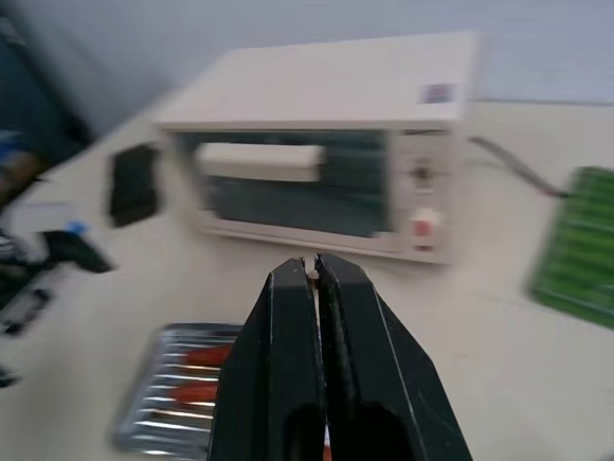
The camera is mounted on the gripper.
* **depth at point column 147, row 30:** 94.2 cm
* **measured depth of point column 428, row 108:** 34.9 cm
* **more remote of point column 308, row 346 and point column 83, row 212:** point column 83, row 212
